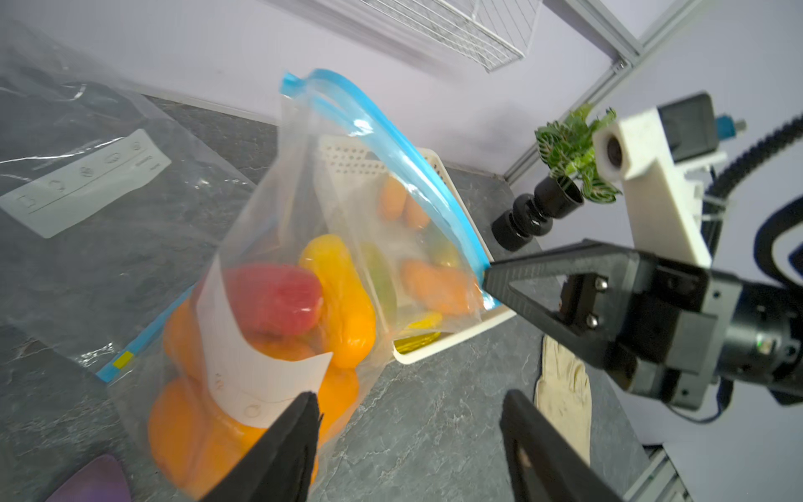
Operator: How far is the bag at column 124, row 201 from where the fingertips are? Reply in plain English.
Robot: Distance from the fingertips to the bag at column 124, row 201: 16.7 in.
